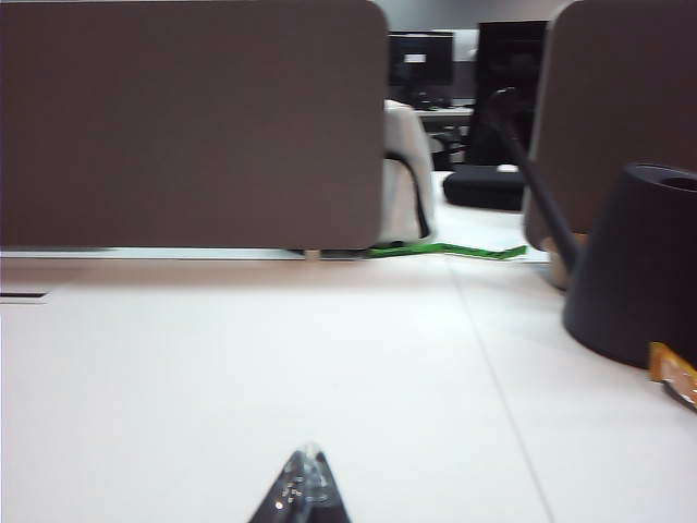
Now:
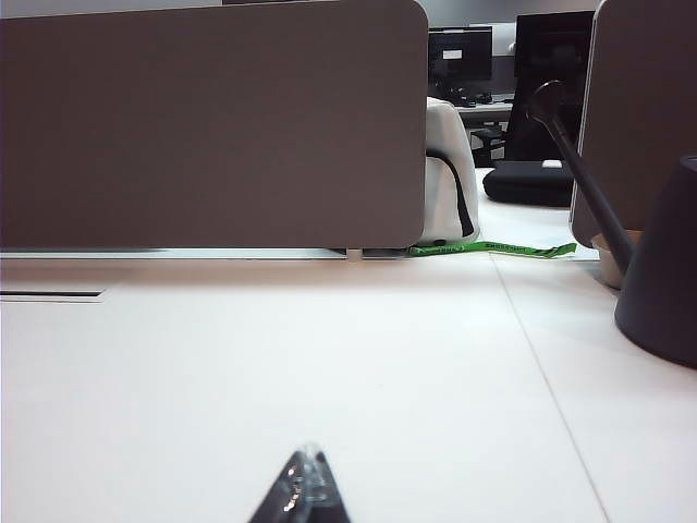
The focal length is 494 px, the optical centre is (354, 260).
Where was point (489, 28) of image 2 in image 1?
[451, 34]
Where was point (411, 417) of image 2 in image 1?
[364, 418]
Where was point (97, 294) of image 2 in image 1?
[41, 295]
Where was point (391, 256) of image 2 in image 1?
[348, 257]
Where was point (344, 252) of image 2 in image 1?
[302, 253]
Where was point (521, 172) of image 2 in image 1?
[478, 176]
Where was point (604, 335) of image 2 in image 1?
[552, 334]
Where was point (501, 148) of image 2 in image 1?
[460, 152]
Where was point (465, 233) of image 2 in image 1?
[422, 235]
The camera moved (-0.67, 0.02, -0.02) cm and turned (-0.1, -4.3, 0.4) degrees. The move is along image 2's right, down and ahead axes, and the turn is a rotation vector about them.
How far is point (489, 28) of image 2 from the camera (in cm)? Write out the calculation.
In image 1: (451, 34)
Lens distortion: small
Without the rotation = (451, 34) rotated by (0.1, 4.3, -0.4) degrees = (489, 28)
Disparity in x = 489 - 489 = 0 px, too small to triangulate
Estimated depth: about 357.6 cm
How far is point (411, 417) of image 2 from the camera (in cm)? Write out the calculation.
In image 1: (364, 418)
Lens distortion: small
Without the rotation = (364, 418) rotated by (0.1, 4.3, -0.4) degrees = (402, 418)
Disparity in x = 402 - 411 = -9 px, too small to triangulate
Estimated depth: about 39.5 cm
